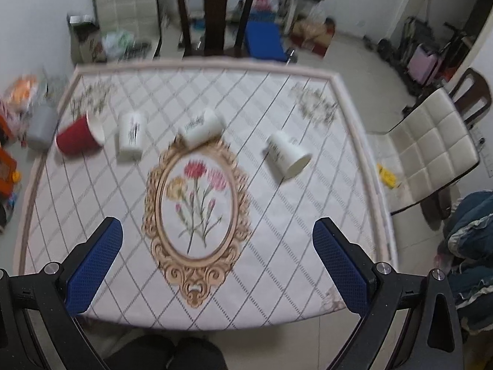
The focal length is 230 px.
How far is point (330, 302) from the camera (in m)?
0.348
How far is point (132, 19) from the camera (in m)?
1.141
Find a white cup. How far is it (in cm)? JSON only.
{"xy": [290, 157], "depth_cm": 44.4}
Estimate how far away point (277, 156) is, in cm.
47.0
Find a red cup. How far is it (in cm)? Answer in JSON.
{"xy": [85, 135], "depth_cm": 43.9}
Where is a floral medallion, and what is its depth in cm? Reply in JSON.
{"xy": [195, 215], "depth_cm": 43.7}
